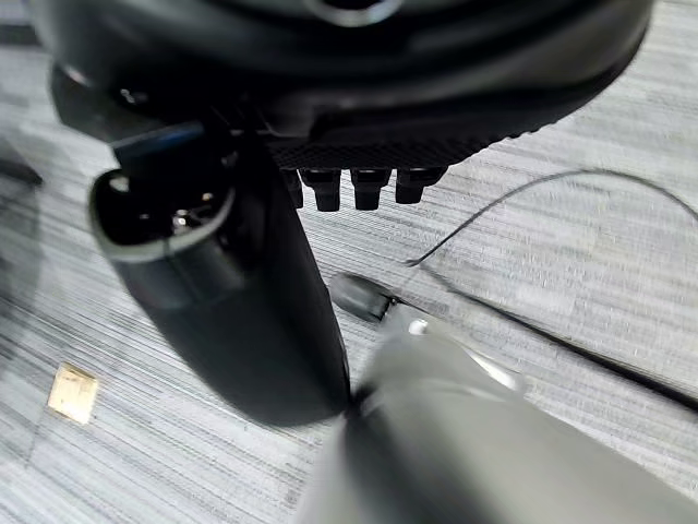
What distance separates the spot at [69, 503] from the camera, in centimeters? A rough figure will do. Format: JSON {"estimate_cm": 73}
What depth does the camera see the spot at [304, 478] at, in centimeters? A rough figure will do. Format: JSON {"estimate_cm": 63}
Estimate depth: the spot at [396, 229]. Use centimeters. A rough figure will do. Format: JSON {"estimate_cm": 64}
Work out how far the spot at [640, 70] is from the camera's viewpoint. Use centimeters. A rough figure will do. Format: JSON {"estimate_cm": 58}
Is the spot at [361, 444] nearer than 5 centimeters to the camera or not? Format: JSON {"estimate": false}
Tell me which of the spot at [286, 483] and the spot at [20, 460] sits nearer to the lens. Format: JSON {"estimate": "spot at [286, 483]"}
Judging from the image, how far is the spot at [286, 483] from the spot at [69, 503], in centimeters? A rough figure will do. Format: JSON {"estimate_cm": 53}
Please give distance of the spot at [361, 444] from the spot at [20, 460]. Use centimeters. A rough figure will do. Format: JSON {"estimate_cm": 111}
